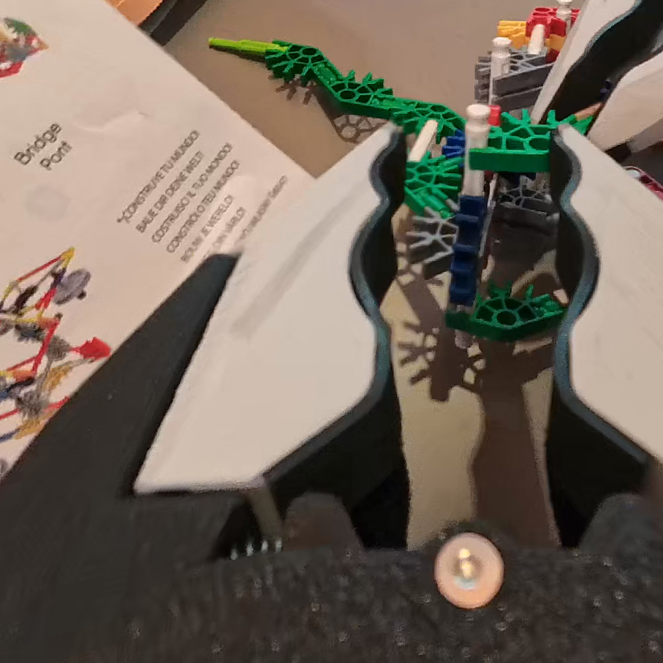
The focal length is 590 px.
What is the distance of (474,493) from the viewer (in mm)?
212

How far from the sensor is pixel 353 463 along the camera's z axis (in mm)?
77

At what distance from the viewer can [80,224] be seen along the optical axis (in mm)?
128

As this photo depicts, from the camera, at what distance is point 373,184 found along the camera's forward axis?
4.26 inches

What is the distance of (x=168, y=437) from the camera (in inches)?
3.04

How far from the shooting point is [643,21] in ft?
0.477

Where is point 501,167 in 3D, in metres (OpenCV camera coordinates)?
(0.043, -0.041, 0.141)

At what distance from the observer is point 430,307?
0.229m

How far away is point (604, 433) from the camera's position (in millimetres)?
66

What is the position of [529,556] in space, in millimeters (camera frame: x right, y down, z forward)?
(18, 20, 56)

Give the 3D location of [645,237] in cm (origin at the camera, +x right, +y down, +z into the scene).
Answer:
(5.0, -1.4, 8.6)

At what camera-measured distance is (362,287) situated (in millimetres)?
94
